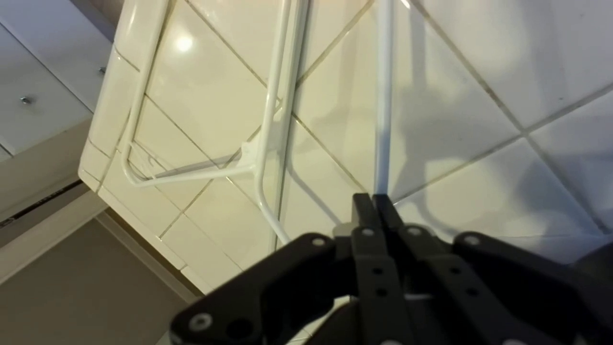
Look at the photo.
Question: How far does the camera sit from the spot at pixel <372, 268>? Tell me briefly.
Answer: 99 millimeters from the camera.

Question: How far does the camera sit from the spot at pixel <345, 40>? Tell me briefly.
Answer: 218 millimeters from the camera.

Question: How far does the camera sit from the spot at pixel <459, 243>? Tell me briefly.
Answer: 119 millimeters from the camera.

